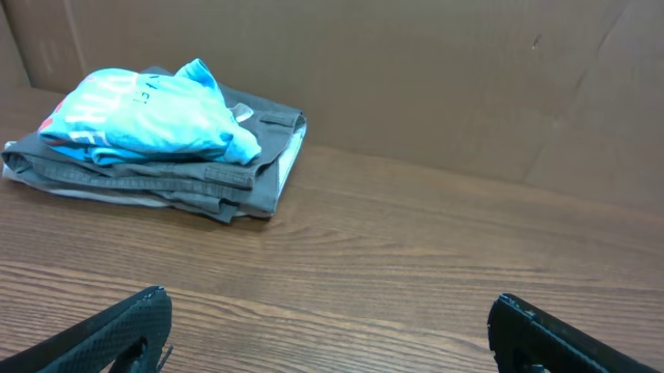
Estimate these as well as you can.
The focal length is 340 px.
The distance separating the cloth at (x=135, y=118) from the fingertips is 13in.
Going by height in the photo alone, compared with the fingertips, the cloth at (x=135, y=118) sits higher.
